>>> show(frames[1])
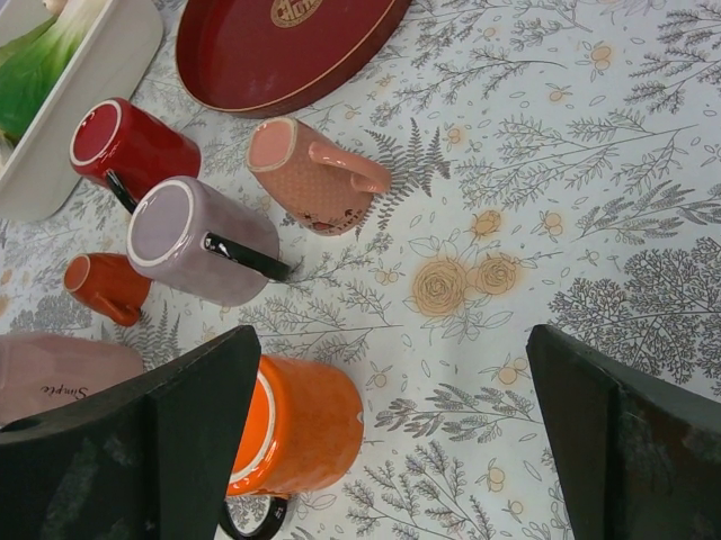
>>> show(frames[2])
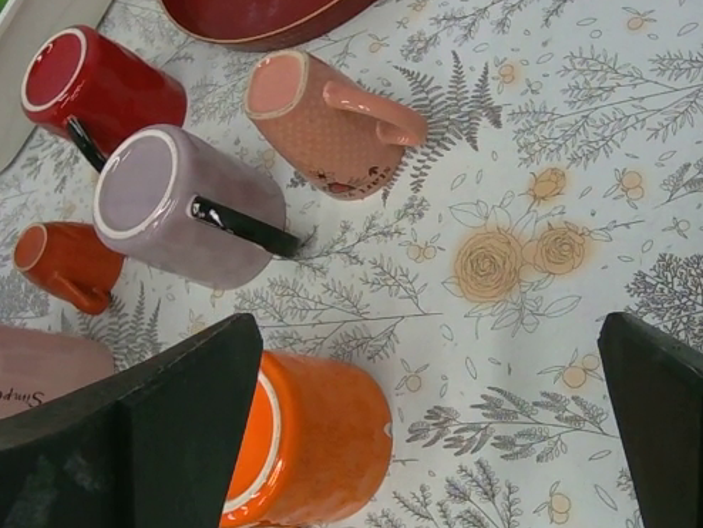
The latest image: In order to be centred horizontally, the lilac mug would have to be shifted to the right.
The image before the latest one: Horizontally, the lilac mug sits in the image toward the left.
